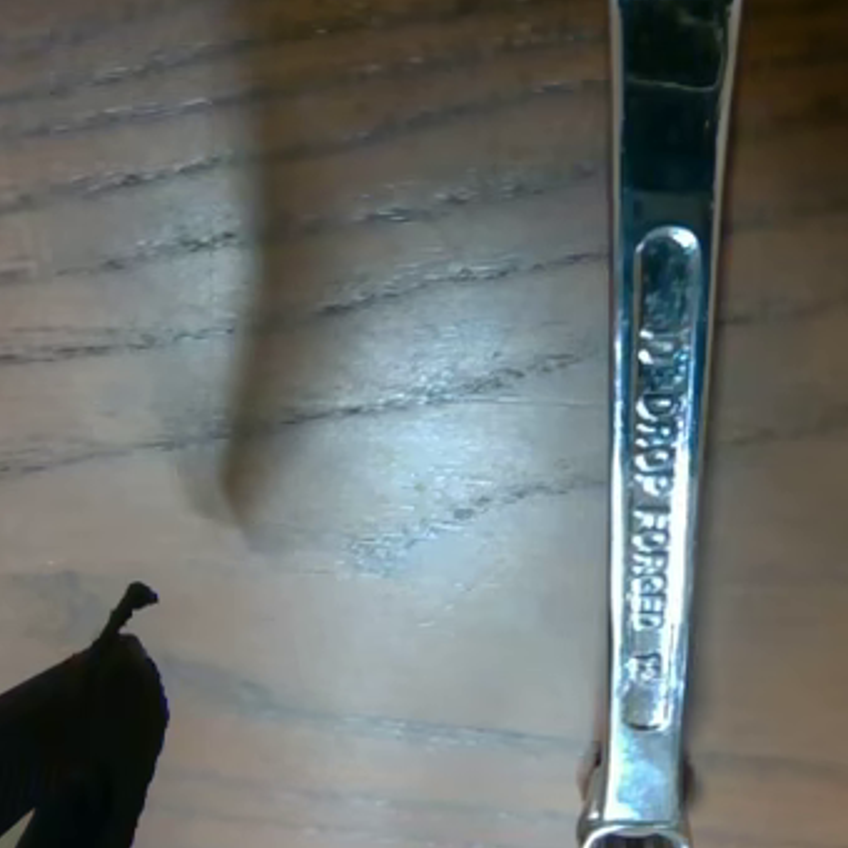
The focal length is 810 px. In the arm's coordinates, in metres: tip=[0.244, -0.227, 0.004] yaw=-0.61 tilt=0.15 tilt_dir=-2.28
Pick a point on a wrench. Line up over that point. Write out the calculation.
Wrench: at (652, 400)
Going straight down, the gripper lands at: (533, 586)
Error right in the picture ≈ 0.013 m
Error up in the picture ≈ 0.034 m
Picture right, in the arm's axes = (cos(yaw), sin(yaw)) = (cos(-0.61), sin(-0.61)) = (0.820, -0.573)
Picture up, in the arm's axes = (-sin(yaw), cos(yaw)) = (0.573, 0.820)
Move = error right × picture right + error up × picture up = 0.013 × (0.820, -0.573) + 0.034 × (0.573, 0.820) = (0.030, 0.020) m
New position = tip + move = (0.244, -0.227) + (0.030, 0.020) = (0.274, -0.207) m
Distance to move = √(0.030² + 0.020²) = 0.036 m
Already lined up (within 0.02 m)? 0.036 ≥ 0.02, so no
